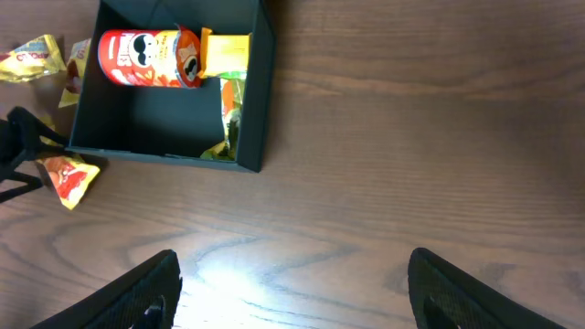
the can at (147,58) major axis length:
11.3 cm.
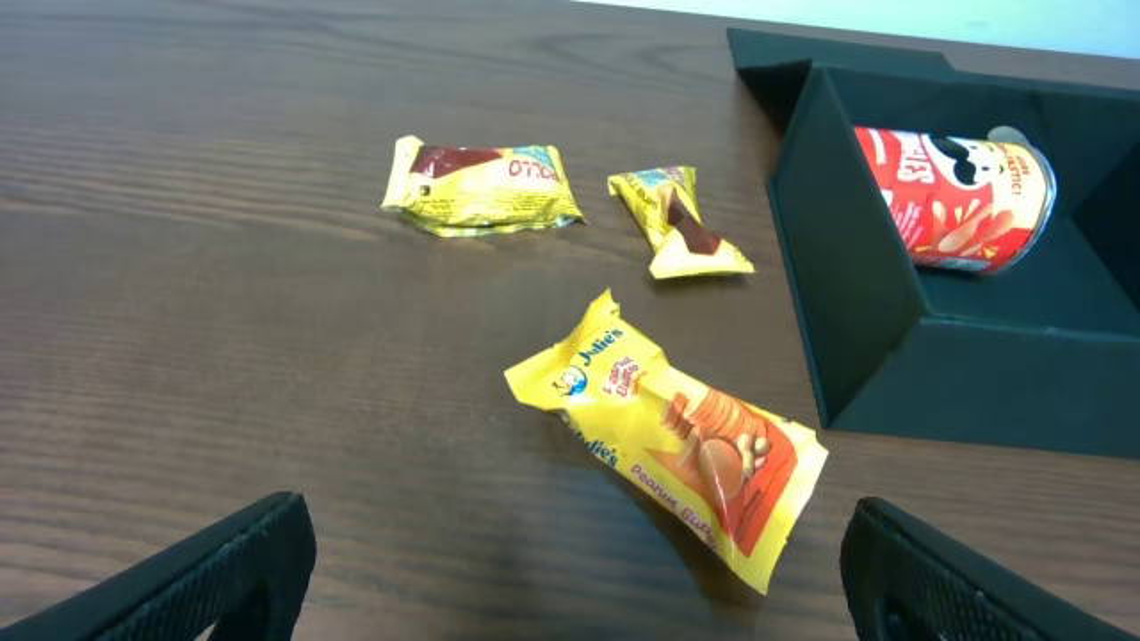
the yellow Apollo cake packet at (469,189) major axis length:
9.5 cm.
